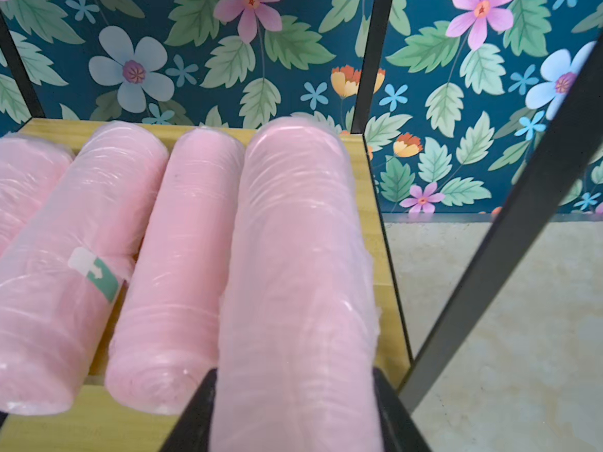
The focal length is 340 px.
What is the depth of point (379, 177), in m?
0.492
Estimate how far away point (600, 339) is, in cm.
37.3
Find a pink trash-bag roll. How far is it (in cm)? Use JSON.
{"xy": [166, 336], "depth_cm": 11.7}
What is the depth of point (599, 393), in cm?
33.2
